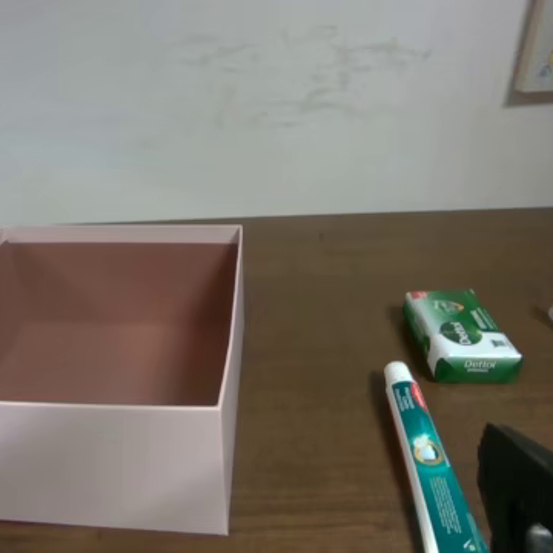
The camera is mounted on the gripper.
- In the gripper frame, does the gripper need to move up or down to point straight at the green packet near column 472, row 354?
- To aim directly at the green packet near column 472, row 354, the end effector must shift, in its own frame, down.
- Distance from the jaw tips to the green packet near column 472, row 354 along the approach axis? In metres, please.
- Measured along the approach axis, the fingertips are short of the green packet near column 472, row 354 by 0.22 metres.
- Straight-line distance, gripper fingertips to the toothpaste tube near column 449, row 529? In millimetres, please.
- The straight-line distance between the gripper tips and the toothpaste tube near column 449, row 529 is 206 millimetres.
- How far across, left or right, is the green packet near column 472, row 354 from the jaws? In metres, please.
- Compared with the fingertips, the green packet near column 472, row 354 sits off to the side by 0.18 metres right.
